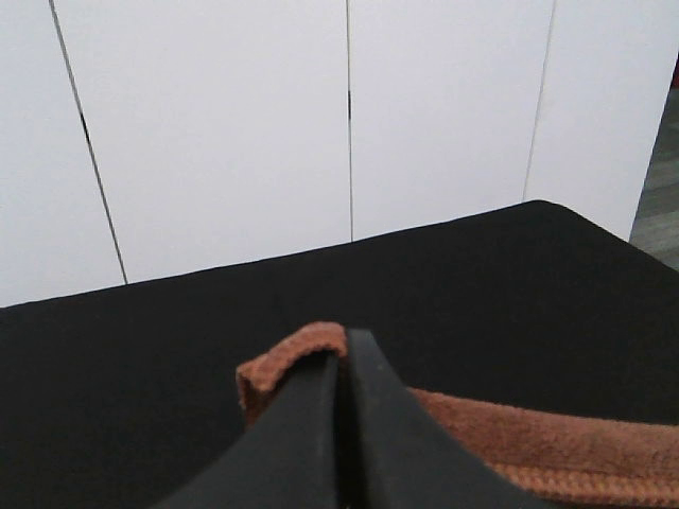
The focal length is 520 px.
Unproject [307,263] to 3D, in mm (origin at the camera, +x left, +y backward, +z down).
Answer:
(53, -903, 56)

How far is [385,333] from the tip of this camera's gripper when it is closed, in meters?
0.627

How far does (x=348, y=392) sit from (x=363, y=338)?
14 mm

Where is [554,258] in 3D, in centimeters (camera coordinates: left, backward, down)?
(-36.6, -89.0, 4.6)

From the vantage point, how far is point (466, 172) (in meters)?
1.037

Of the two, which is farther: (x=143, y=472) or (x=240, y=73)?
(x=240, y=73)

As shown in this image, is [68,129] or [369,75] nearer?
[68,129]

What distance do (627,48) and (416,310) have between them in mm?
739

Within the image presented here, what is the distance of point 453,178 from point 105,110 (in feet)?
2.062

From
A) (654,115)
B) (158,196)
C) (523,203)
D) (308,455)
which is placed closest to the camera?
(308,455)

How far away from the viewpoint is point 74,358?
0.711 meters

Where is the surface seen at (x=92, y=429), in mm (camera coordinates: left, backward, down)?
(280, -605, 228)

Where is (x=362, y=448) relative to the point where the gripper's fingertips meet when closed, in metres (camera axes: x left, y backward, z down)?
(-0.004, 0.045, 0.000)

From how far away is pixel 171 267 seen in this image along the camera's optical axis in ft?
2.932

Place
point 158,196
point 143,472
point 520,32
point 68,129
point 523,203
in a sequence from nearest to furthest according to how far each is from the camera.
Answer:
point 143,472 → point 68,129 → point 158,196 → point 520,32 → point 523,203

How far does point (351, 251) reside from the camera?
92.9 centimetres

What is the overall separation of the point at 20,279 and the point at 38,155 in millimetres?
204

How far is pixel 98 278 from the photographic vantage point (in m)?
0.861

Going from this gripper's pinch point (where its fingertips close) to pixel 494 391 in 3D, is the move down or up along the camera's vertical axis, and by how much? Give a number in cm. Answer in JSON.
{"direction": "down", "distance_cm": 16.2}

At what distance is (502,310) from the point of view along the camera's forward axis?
77.0 cm

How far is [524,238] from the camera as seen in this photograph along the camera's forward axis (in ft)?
3.130

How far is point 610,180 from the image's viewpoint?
48.27 inches

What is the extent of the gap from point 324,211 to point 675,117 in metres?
3.640

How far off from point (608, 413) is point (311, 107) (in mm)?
602

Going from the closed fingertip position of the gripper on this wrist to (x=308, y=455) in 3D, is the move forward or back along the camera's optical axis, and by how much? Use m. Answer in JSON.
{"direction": "back", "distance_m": 0.051}

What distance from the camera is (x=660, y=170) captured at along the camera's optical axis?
9.435ft

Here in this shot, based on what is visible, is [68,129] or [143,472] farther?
[68,129]
